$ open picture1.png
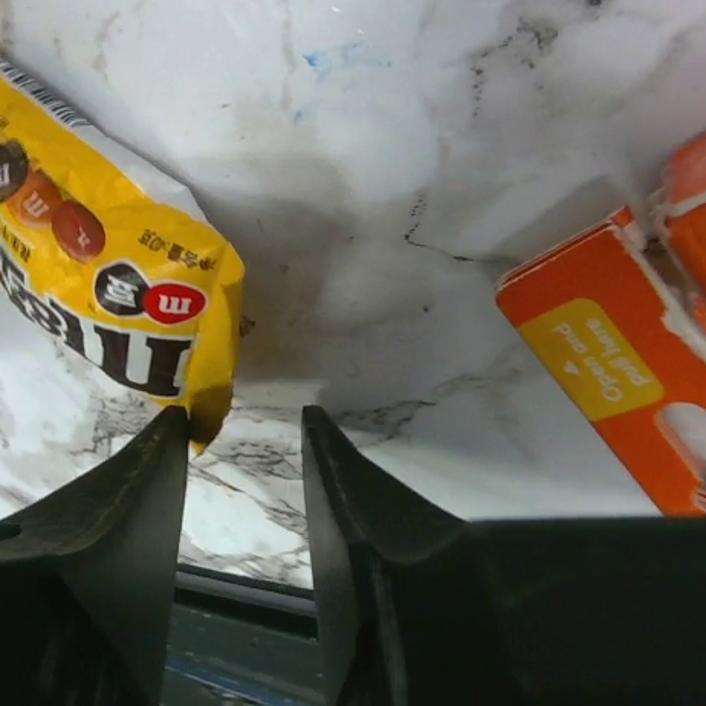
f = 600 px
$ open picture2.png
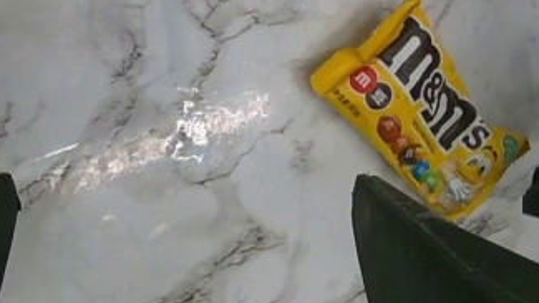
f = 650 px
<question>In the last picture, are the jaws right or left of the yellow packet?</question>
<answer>left</answer>
